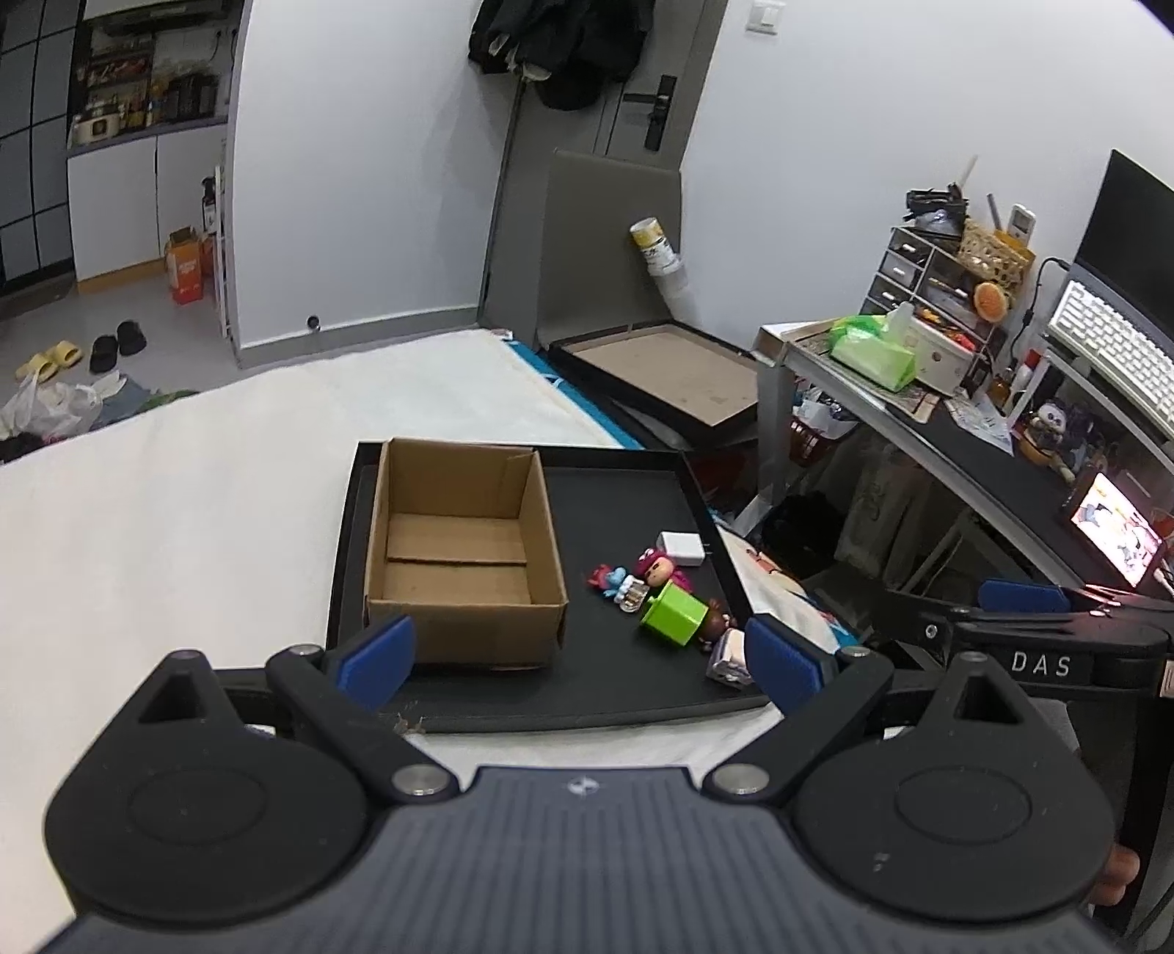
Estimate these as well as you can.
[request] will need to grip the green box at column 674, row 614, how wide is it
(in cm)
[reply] 5.4 cm
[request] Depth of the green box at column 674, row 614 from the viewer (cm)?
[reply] 51.1 cm
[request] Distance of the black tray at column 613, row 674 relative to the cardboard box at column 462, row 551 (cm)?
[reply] 19.5 cm
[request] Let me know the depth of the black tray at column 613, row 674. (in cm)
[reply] 49.5 cm
